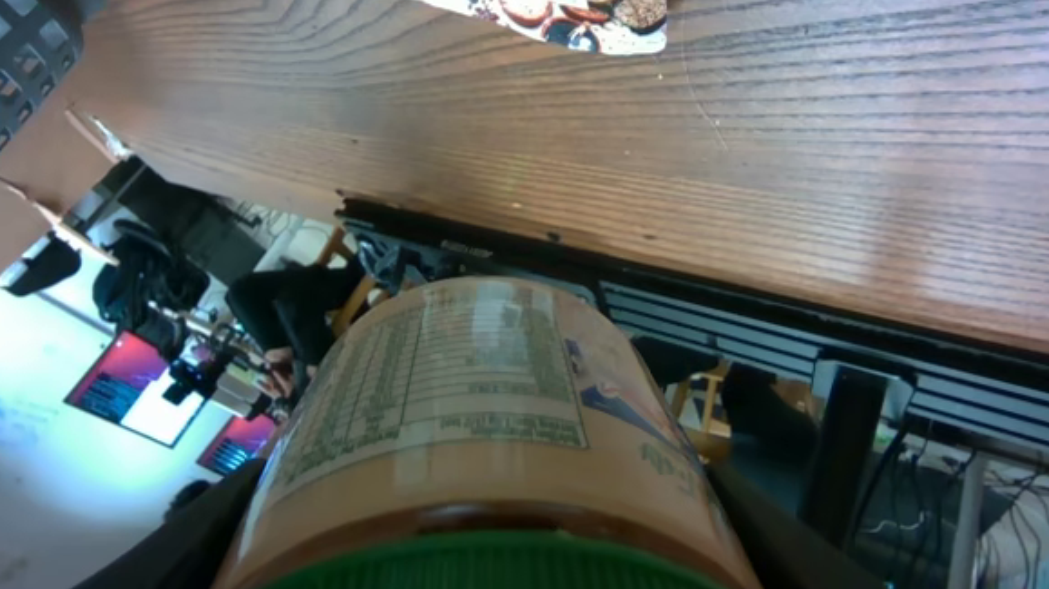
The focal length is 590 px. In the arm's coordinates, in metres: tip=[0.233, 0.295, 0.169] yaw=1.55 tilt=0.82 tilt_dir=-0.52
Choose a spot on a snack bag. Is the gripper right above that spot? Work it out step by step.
Snack bag: pixel (580, 0)
Going straight down, the gripper lands: above the picture
Gap right in the picture ≈ -0.050 m
Gap up in the picture ≈ -0.037 m
Picture right, in the arm's axes = (cos(yaw), sin(yaw)) = (cos(1.55), sin(1.55)) = (0.021, 1.000)
Picture up, in the arm's axes = (-sin(yaw), cos(yaw)) = (-1.000, 0.021)
Move = gap right * picture right + gap up * picture up = -0.050 * (0.021, 1.000) + (-0.037) * (-1.000, 0.021) = (0.036, -0.051) m
New position = tip + move = (0.233, 0.295) + (0.036, -0.051) = (0.269, 0.244) m
Length of the move = sqrt(0.036^2 + (-0.051)^2) = 0.062 m
Lined up (within 0.02 m)? 0.062 >= 0.02, so no
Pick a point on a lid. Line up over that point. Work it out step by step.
Lid: pixel (475, 568)
Going straight down, the gripper lands: above the picture
Gap right in the picture ≈ 0.003 m
Gap up in the picture ≈ 0.039 m (measured parallel to the ground, though from here the point appears below the landing spot)
Picture right, in the arm's axes = (cos(yaw), sin(yaw)) = (cos(1.55), sin(1.55)) = (0.021, 1.000)
Picture up, in the arm's axes = (-sin(yaw), cos(yaw)) = (-1.000, 0.021)
Move = gap right * picture right + gap up * picture up = 0.003 * (0.021, 1.000) + 0.039 * (-1.000, 0.021) = (-0.039, 0.004) m
New position = tip + move = (0.233, 0.295) + (-0.039, 0.004) = (0.194, 0.299) m
Length of the move = sqrt((-0.039)^2 + 0.004^2) = 0.039 m
Already lined up (within 0.02 m)? 0.039 >= 0.02, so no
